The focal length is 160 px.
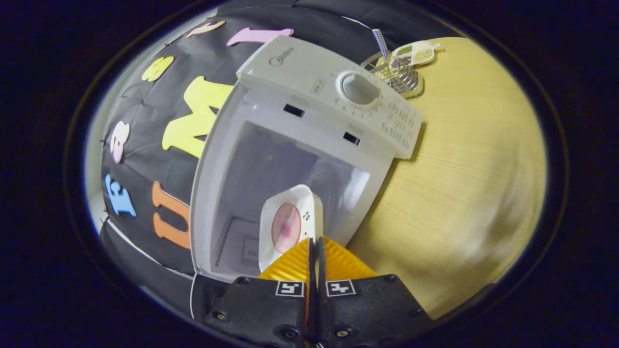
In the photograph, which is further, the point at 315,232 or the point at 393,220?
the point at 393,220

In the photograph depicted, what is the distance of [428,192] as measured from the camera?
5.92 inches

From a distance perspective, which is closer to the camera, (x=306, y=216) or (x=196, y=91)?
(x=306, y=216)

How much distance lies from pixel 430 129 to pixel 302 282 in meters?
0.259

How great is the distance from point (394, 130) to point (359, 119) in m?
0.051

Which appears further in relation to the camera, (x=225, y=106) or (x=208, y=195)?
(x=208, y=195)

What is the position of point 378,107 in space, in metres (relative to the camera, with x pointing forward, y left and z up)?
(0.141, -0.074, 0.082)

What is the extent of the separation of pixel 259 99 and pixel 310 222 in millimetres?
152

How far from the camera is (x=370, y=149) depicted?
0.609 feet

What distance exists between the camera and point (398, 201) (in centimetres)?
19.0

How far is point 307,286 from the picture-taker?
6.8 centimetres

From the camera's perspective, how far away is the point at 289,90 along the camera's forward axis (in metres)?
0.120

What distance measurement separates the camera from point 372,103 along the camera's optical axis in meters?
0.137

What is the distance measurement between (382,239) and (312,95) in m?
0.220

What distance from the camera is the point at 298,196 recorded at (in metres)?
0.194

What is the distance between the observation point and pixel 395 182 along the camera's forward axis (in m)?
0.210

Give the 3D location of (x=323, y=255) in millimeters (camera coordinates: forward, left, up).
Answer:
(102, -11, -71)

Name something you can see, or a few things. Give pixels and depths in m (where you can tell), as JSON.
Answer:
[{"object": "control dial", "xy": [357, 87], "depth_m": 0.124}, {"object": "wire rack", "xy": [399, 75]}, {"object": "small divided dish", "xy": [413, 52]}, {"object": "plate", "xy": [290, 224], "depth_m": 0.194}]
